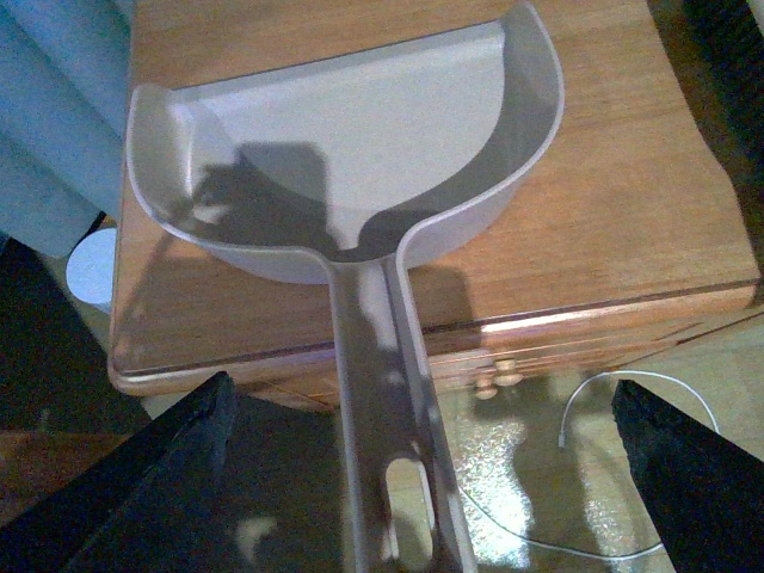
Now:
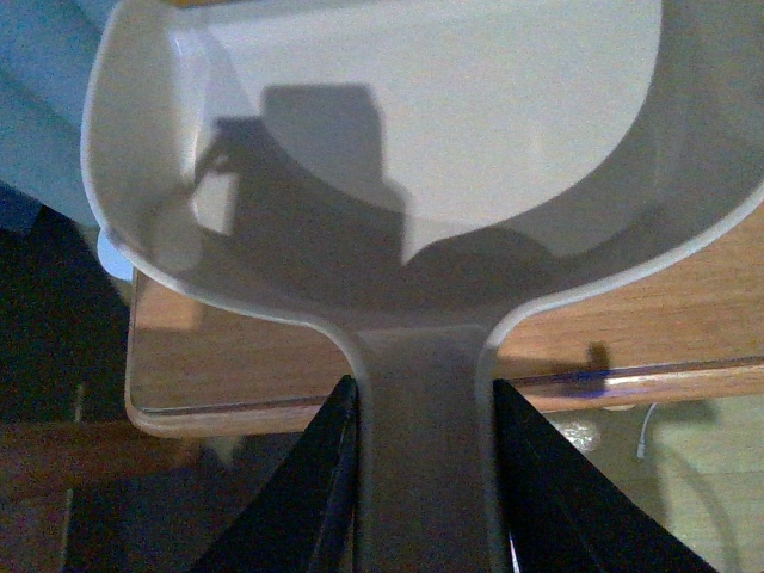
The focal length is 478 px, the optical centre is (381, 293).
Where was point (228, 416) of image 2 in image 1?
[187, 372]
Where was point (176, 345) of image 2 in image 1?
[148, 324]
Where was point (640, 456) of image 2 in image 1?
[561, 445]
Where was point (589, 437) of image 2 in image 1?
[517, 431]
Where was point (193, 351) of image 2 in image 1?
[162, 328]
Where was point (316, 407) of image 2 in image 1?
[251, 361]
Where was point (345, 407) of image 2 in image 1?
on the gripper
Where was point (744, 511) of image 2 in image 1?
hidden
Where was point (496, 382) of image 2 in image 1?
on the gripper
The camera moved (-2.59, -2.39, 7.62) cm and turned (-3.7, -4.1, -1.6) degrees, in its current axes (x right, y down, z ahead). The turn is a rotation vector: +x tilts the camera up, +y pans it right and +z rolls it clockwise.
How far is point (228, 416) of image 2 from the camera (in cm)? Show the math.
In image 1: (187, 372)
Lens distortion: small
Corrected for the turn = (187, 372) rotated by (3.7, 4.1, 1.6) degrees = (226, 334)
Parallax in y = 334 − 416 = -82 px
Pixels from centre = 334 − 293 = 41 px
Depth = (focal length × move down − pixels from centre × move ahead) / parallax = (478 × (-2.39) − 41 × 7.62) / (-82) = (-1142.42 − 312.42) / (-82) = -1454.84 / (-82) = 17.7 cm
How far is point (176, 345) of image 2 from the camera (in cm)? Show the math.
In image 1: (148, 324)
Lens distortion: small
Corrected for the turn = (148, 324) rotated by (3.7, 4.1, 1.6) degrees = (189, 287)
Parallax in y = 287 − 345 = -58 px
Pixels from centre = 287 − 293 = -6 px
Depth = (focal length × move down − pixels from centre × move ahead) / parallax = (478 × (-2.39) − (-6) × 7.62) / (-58) = (-1142.42 − (-45.72)) / (-58) = -1096.7 / (-58) = 18.9 cm
